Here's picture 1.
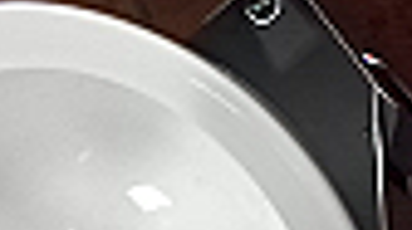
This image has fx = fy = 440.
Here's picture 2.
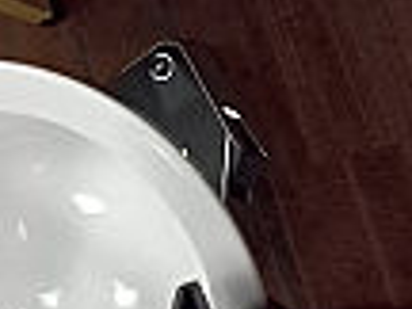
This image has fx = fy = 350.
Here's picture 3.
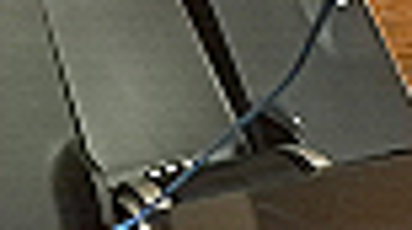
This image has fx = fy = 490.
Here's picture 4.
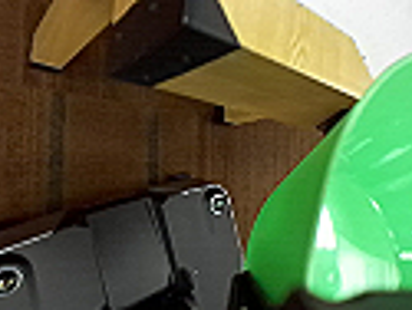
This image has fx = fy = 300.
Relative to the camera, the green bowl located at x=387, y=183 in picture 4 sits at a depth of 17 centimetres.
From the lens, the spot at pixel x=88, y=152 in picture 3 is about 45 centimetres away.
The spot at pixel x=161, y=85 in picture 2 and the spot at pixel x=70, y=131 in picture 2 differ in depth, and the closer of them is the spot at pixel x=70, y=131 in picture 2.
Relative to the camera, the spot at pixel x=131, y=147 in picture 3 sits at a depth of 47 centimetres.
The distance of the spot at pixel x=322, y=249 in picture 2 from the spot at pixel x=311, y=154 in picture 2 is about 24 centimetres.
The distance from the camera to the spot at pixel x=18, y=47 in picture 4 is 82 centimetres.
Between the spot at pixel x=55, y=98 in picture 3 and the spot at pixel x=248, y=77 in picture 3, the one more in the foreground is the spot at pixel x=55, y=98 in picture 3.
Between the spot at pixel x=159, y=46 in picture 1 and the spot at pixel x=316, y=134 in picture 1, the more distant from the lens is the spot at pixel x=316, y=134 in picture 1.
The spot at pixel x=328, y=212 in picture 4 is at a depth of 17 centimetres.
